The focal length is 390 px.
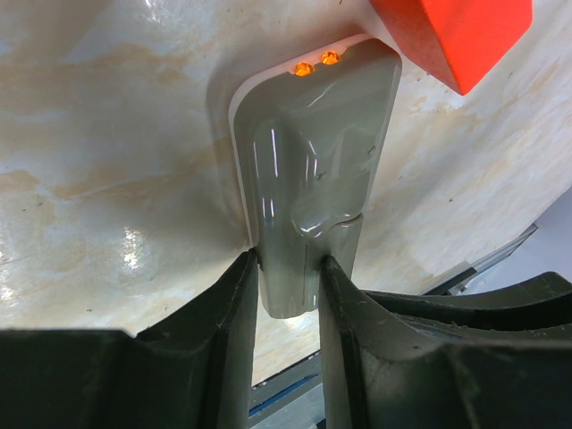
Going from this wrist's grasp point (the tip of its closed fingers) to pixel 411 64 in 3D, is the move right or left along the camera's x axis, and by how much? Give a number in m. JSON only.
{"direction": "right", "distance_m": 0.042}

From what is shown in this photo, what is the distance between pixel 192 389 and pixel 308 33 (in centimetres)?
8.3

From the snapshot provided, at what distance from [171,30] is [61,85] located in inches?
0.91

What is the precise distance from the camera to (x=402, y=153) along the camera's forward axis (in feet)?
0.566

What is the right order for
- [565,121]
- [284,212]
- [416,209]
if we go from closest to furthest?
[284,212] → [416,209] → [565,121]

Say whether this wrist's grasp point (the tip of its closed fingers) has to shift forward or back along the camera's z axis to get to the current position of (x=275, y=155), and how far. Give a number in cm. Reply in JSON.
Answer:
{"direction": "back", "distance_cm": 4.9}

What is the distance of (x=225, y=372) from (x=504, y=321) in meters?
0.166

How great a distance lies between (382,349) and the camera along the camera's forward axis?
63mm

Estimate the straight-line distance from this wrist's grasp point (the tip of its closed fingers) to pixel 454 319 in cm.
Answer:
9.5

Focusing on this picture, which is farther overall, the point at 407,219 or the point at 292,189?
the point at 407,219

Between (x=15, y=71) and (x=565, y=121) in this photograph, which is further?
(x=565, y=121)

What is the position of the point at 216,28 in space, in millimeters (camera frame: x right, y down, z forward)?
(-15, -39, 81)

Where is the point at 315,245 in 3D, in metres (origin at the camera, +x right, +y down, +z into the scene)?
(0.010, 0.011, 0.134)

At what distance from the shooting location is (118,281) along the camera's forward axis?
0.402 ft

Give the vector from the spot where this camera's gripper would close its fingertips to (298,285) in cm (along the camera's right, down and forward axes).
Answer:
(0.5, 0.9, 0.5)

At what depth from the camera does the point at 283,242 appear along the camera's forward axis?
0.423 feet

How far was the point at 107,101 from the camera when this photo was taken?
3.09 inches

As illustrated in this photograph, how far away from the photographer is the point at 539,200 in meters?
0.494

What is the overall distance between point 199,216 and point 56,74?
2.40 inches

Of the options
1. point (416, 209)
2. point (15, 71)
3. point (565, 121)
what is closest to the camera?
point (15, 71)

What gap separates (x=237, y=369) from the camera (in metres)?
0.087

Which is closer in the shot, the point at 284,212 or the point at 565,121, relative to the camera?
the point at 284,212

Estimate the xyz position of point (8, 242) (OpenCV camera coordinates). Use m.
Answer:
(-0.065, 0.007, 0.089)

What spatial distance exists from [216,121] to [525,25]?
0.276 feet

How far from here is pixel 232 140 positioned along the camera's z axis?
10.5 cm

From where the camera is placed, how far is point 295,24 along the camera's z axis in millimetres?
91
